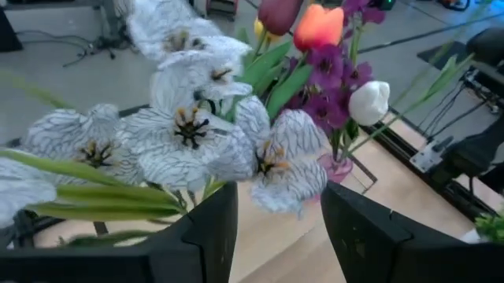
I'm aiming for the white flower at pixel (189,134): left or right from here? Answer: Hmm, left.
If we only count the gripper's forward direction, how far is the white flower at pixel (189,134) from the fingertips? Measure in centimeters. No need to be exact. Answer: 1 cm from the fingertips.
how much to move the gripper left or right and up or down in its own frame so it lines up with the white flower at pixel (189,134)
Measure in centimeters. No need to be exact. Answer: You'd move 4 cm to the left and 2 cm up.
